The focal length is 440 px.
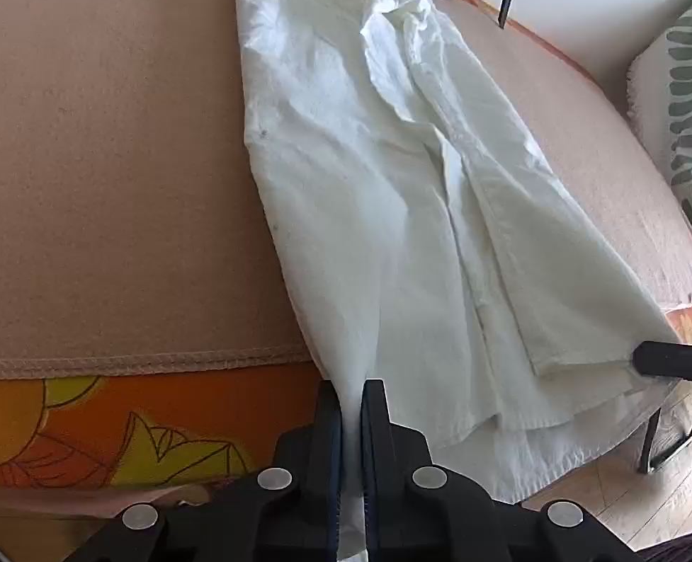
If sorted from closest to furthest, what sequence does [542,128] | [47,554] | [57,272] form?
[47,554] < [57,272] < [542,128]

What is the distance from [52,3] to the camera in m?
0.198

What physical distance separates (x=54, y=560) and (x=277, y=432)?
92mm

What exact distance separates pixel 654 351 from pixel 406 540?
0.680 ft

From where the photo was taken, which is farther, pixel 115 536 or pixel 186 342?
pixel 186 342

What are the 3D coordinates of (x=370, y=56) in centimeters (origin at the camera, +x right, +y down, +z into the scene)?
(1.6, -14.9, 26.3)

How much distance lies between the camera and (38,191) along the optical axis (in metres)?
0.142

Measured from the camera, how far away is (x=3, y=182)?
136mm

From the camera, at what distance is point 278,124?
0.194 meters

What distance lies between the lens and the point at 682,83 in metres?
0.673

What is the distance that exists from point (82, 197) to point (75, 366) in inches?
2.76

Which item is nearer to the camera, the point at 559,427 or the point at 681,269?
the point at 559,427

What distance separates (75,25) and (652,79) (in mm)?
1037

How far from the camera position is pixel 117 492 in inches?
4.41

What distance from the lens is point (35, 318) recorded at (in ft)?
0.400

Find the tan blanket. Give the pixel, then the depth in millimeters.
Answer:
(27,129), 151 millimeters

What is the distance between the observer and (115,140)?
0.169 m

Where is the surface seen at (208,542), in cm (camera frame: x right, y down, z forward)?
(-2.3, 4.4, 6.1)

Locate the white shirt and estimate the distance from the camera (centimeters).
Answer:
(395, 179), 21.7 centimeters
